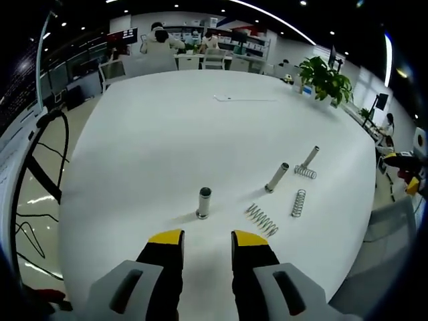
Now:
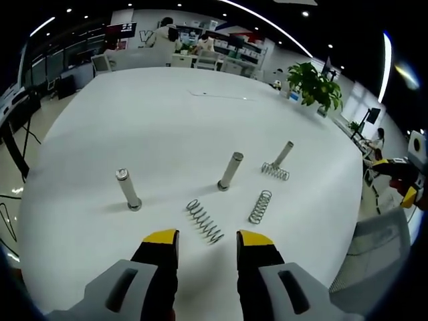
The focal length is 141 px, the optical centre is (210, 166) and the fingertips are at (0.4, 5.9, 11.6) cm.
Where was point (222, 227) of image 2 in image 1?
[275, 222]
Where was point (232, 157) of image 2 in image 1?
[280, 167]
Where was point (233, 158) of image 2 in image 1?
[281, 168]
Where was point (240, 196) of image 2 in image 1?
[282, 196]
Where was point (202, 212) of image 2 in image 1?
[259, 212]
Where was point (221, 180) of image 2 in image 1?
[268, 184]
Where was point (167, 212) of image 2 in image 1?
[231, 216]
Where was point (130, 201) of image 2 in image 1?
[202, 212]
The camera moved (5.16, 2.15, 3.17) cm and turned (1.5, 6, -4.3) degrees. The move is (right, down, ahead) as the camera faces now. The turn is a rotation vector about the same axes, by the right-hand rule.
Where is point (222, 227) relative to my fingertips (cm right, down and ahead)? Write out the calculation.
Match in image 1: (275, 222)
Lens distortion: too large to triangulate
Depth ≈ 14.9 cm
Right of the camera ≈ 1.4 cm
Down from the camera ≈ 6.8 cm
Offset = (right, down, depth) - fingertips = (1.4, 6.8, 14.9) - (0.4, 5.9, 11.6) = (1.0, 0.9, 3.3) cm
Is that point where the fingertips would close? no
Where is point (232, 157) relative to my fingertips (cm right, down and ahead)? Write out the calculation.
Match in image 1: (280, 167)
Lens distortion: too large to triangulate
Depth ≈ 14.9 cm
Right of the camera = (x - centre x) * depth / focal length = (232 - 210) * 14.9 / 141 = 2.3 cm
Down from the camera = (y - centre y) * depth / focal length = (157 - 166) * 14.9 / 141 = -1.0 cm
Offset = (right, down, depth) - fingertips = (2.3, -1.0, 14.9) - (0.4, 5.9, 11.6) = (1.9, -6.9, 3.3) cm
Is that point where the fingertips would close? no
